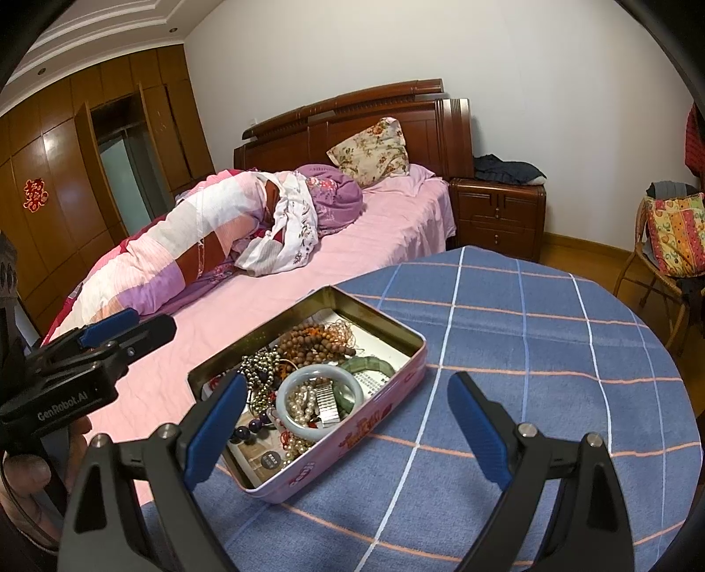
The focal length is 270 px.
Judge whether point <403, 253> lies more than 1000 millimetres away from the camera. no
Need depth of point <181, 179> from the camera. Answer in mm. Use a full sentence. The distance between the lens and point <181, 179> is 2245 millimetres.
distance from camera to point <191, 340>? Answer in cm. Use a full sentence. Along the camera's viewing axis, point <191, 340> is 62.0 centimetres out.
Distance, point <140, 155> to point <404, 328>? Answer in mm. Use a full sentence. The direct distance between point <140, 155> and point <404, 328> works out to 3320 millimetres.
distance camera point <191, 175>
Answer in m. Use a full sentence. Point <191, 175> appears at a camera distance of 2.343 metres.
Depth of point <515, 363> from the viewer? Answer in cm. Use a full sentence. The range from the camera to point <515, 363> is 22.7 centimetres.
